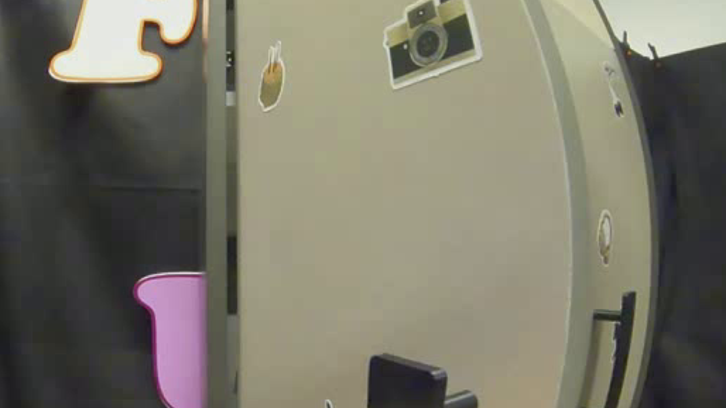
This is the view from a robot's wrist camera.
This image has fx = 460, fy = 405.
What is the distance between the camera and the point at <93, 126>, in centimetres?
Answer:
57.9 cm.
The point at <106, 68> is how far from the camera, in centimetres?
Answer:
58.1 cm.
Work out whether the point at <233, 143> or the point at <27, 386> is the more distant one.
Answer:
The point at <27, 386>.
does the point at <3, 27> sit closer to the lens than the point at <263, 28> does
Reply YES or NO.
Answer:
NO.
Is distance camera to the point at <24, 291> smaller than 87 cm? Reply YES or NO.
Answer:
YES.
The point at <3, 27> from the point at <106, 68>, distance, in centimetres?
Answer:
22.7 cm.
